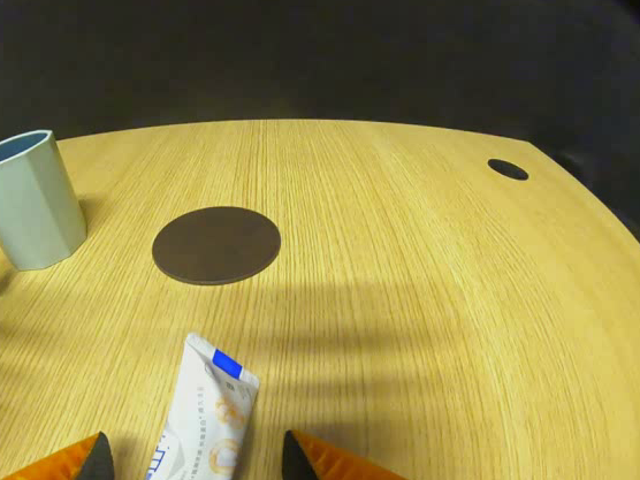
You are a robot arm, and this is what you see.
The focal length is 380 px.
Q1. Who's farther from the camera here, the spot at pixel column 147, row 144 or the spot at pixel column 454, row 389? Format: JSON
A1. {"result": "spot at pixel column 147, row 144"}

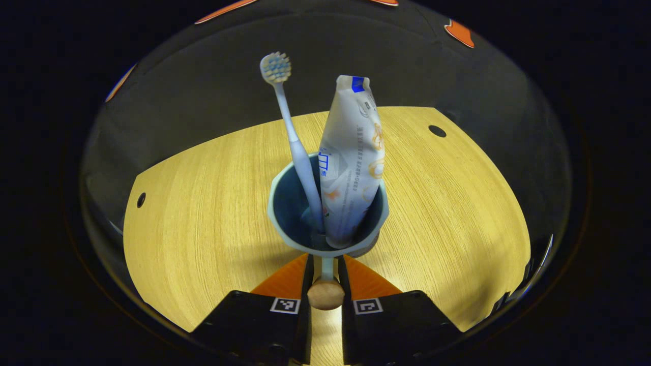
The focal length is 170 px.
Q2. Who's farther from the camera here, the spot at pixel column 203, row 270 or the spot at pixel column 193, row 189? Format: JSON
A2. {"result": "spot at pixel column 193, row 189"}

